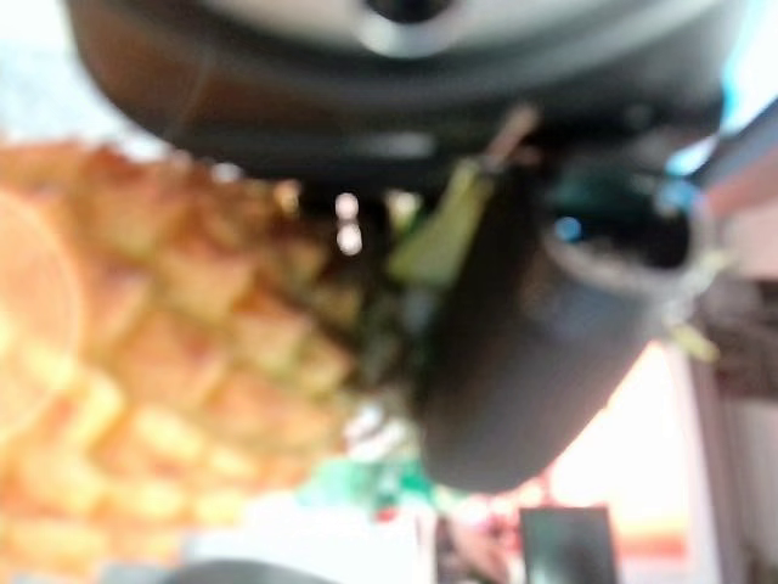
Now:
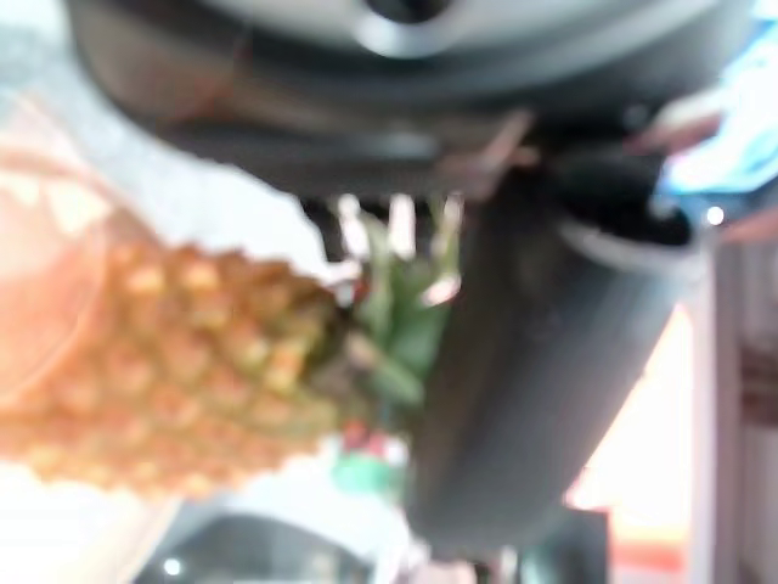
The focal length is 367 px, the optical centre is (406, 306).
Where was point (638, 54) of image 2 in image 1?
on the gripper
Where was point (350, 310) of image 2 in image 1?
moved
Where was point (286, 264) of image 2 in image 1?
moved
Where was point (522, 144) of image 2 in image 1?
on the gripper
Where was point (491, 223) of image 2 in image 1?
on the gripper
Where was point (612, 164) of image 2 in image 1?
on the gripper
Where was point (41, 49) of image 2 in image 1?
out of view
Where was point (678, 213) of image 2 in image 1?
on the gripper
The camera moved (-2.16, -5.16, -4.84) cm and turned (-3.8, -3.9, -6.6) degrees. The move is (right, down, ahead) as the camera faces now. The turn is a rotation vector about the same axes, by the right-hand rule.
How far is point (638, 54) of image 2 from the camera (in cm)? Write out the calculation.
In image 1: it moves with the camera, so can't triangulate
Estimated depth ≈ 4.4 cm
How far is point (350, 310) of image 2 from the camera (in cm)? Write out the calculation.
In image 1: it moved, so can't triangulate
Estimated depth ≈ 14.2 cm
